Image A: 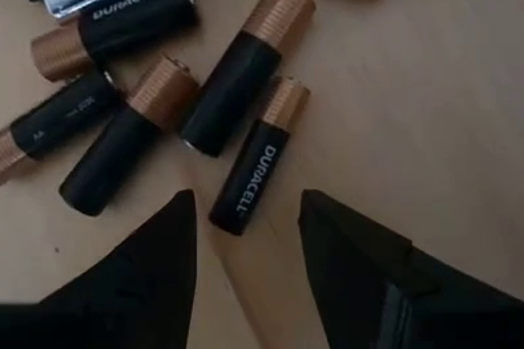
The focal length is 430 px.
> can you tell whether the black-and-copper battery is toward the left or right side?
Left.
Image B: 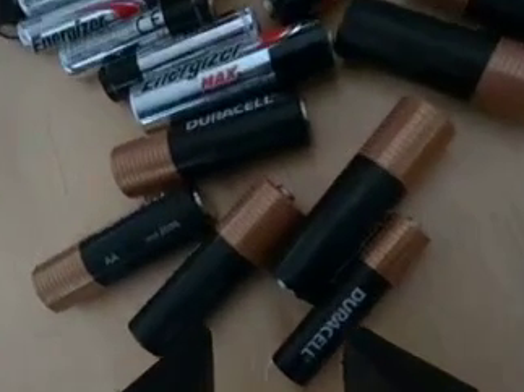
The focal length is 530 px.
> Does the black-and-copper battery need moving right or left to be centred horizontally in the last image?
Right.
